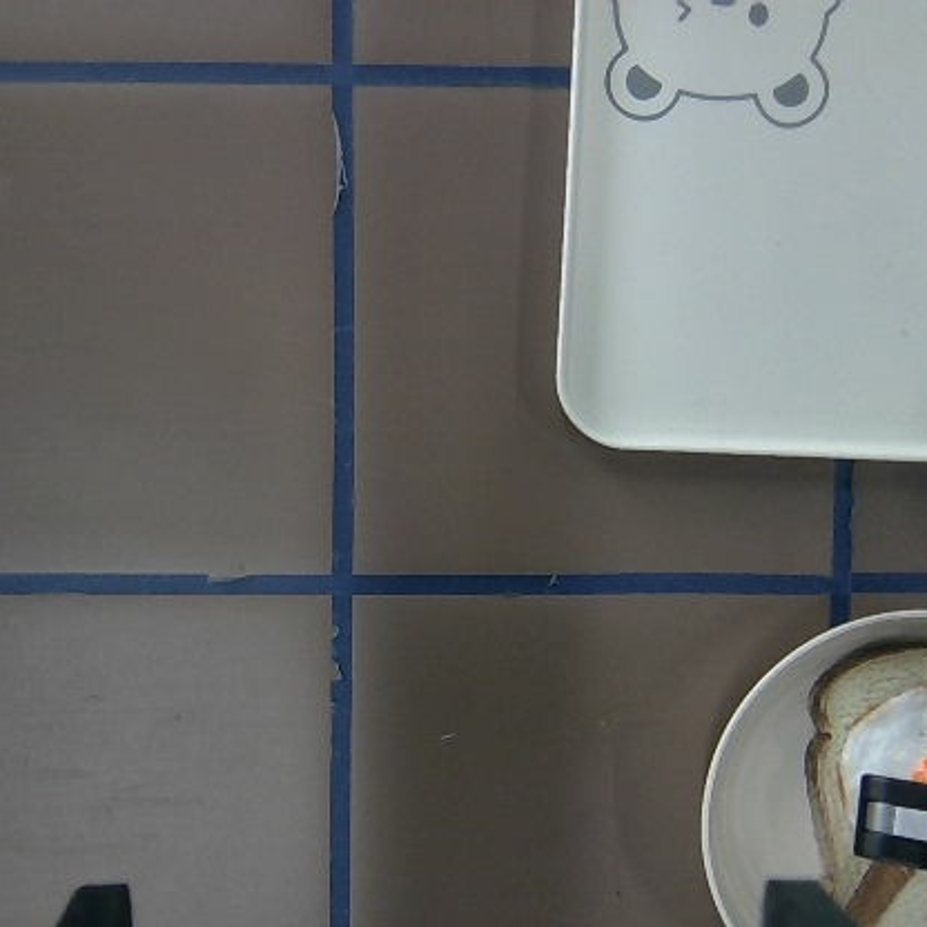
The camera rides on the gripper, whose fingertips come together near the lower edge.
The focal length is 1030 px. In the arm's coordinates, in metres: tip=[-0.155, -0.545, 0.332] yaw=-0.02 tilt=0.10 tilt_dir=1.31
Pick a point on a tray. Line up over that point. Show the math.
Tray: pixel (814, 190)
Going straight down, the gripper lands at: (373, 650)
Gap right in the image ≈ 0.211 m
Gap up in the image ≈ 0.212 m
Image right, in the arm's axes = (cos(yaw), sin(yaw)) = (cos(-0.02), sin(-0.02)) = (1.000, -0.020)
Image up, in the arm's axes = (-sin(yaw), cos(yaw)) = (0.020, 1.000)
Move = gap right × image right + gap up × image up = 0.211 × (1.000, -0.020) + 0.212 × (0.020, 1.000) = (0.215, 0.208) m
Goal = tip + move = (-0.155, -0.545) + (0.215, 0.208) = (0.060, -0.337) m
Distance to move = √(0.215² + 0.208²) = 0.299 m
Lined up to begin with (within 0.02 m)? 0.299 ≥ 0.02, so no
